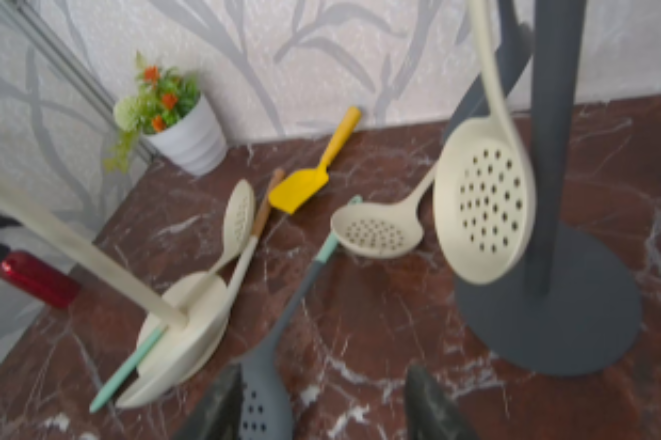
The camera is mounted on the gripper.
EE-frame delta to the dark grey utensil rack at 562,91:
12 cm right, 5 cm up, 11 cm forward.
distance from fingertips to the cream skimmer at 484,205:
12 cm.
